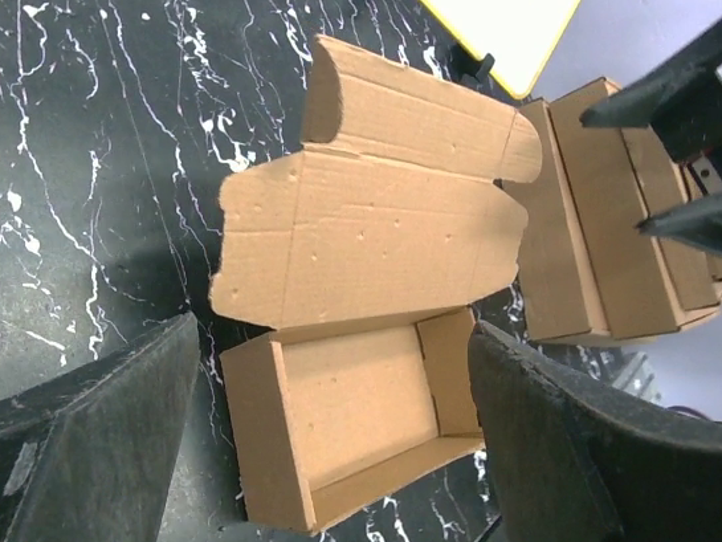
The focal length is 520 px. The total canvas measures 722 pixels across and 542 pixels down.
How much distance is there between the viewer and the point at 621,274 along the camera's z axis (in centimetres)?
52.6

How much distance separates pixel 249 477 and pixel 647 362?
26.91 inches

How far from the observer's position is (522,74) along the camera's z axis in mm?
605

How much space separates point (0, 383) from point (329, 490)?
180mm

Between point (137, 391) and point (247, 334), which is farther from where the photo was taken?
point (247, 334)

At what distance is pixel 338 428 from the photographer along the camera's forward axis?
33.1 centimetres

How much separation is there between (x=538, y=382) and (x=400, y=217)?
0.684 ft

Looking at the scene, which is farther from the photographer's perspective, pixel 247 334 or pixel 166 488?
pixel 247 334

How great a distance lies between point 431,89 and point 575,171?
32.9 centimetres

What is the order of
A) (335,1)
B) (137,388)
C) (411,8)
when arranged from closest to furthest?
(137,388) < (335,1) < (411,8)

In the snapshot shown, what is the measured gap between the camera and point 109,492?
0.297 feet

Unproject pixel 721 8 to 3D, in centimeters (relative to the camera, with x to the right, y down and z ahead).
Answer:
(42.4, -30.9, 62.2)

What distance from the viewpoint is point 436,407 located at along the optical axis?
399mm

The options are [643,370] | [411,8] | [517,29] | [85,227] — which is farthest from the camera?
[643,370]

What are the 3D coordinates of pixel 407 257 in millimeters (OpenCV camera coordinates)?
(27, -8, 313)

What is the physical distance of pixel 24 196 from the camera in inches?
9.19

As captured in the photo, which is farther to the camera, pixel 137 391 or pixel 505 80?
pixel 505 80

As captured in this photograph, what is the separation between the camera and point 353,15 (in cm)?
46.3

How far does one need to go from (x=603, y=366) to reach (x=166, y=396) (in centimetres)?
64.8

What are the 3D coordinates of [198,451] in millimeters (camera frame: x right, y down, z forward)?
(-84, 93, 264)

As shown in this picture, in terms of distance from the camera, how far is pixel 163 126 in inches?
11.66

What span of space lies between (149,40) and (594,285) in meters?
0.459

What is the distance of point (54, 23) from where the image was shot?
0.866 feet
